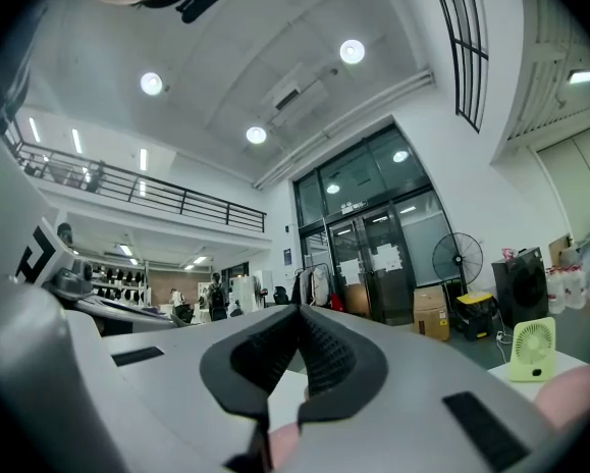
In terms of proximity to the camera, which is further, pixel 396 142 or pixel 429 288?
pixel 396 142

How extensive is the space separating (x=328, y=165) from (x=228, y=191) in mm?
3588

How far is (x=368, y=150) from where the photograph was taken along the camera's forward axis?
12.530 ft

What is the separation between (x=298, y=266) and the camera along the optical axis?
15.133 feet

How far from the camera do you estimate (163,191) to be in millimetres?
3532

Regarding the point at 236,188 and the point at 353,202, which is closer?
the point at 353,202

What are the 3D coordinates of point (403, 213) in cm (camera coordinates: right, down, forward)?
(244.9, -50.7, 305.9)

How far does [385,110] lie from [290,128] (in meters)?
3.164

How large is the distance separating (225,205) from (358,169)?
4357 mm

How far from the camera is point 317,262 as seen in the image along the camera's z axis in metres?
4.465

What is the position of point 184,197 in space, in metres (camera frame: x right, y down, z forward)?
(-3.243, -1.126, 3.947)

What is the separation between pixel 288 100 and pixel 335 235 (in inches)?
145.69

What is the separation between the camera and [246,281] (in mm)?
5339

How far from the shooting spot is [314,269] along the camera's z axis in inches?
146.09

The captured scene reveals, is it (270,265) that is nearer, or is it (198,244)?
(198,244)

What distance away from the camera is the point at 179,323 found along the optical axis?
1.988 metres

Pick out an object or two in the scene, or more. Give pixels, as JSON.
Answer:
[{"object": "pink plate", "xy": [581, 389]}]

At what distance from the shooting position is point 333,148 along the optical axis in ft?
13.990
